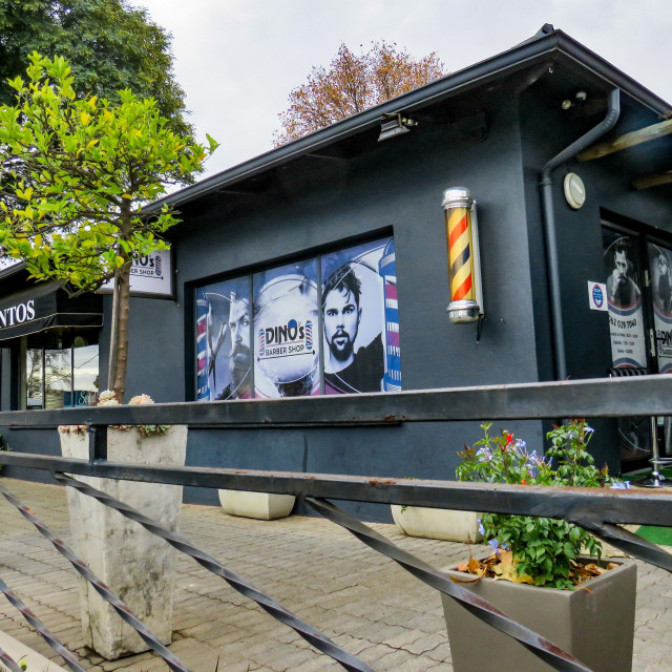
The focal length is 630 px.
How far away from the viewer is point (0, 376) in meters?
12.0

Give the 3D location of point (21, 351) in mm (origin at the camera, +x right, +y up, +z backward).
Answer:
(-5897, -286, -11797)

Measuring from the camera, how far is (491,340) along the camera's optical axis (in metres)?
4.99

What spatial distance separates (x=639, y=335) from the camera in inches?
266

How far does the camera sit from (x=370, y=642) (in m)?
2.93

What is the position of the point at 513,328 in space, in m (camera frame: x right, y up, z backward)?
(1.38, 0.06, -4.87)

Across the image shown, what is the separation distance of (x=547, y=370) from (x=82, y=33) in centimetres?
1386

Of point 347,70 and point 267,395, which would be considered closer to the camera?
point 267,395

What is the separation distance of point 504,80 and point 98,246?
129 inches

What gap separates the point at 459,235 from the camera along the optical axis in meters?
4.95

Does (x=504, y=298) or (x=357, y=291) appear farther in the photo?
(x=357, y=291)

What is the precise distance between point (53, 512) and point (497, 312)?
525cm

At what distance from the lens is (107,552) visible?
265 cm

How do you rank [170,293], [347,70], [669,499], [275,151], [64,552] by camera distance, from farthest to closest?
1. [347,70]
2. [170,293]
3. [275,151]
4. [64,552]
5. [669,499]

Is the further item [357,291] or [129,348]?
[129,348]

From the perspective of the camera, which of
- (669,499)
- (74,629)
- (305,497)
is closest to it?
(669,499)

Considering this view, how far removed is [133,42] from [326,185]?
441 inches

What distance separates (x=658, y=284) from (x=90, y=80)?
1207 cm

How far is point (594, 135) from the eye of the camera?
16.2ft

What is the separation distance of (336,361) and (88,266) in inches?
99.8

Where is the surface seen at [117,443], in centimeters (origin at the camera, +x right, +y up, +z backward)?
(-94, -46, -270)

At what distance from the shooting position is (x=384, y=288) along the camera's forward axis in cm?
591

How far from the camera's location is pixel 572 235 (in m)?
5.30
